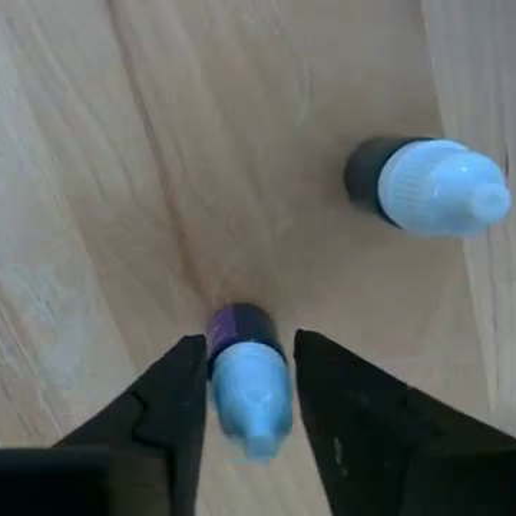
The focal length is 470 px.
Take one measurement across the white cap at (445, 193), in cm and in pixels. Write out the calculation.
Actual size ≈ 1.6 cm
Edge pixels: (445, 141), (445, 234)
Size in the image = 234 − 141 = 93 px
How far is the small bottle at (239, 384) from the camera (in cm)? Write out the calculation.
Actual size ≈ 1.5 cm
Edge pixels: (212, 389), (288, 376)
Size in the image = √((288 − 212)² + (389 − 376)²) = 77 px
Distance = focal length × actual size / size in the image = 470 × 1.5 / 77 = 9.2 cm
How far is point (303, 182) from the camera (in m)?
0.113
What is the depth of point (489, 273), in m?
0.119
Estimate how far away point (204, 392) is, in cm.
8.9
